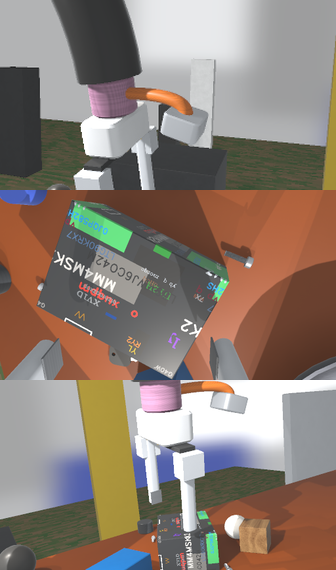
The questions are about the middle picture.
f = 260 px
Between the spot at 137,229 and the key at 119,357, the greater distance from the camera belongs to the key at 119,357.
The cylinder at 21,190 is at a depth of 214 millimetres.
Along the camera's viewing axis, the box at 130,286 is 182 millimetres out.
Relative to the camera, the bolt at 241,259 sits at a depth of 213 millimetres.
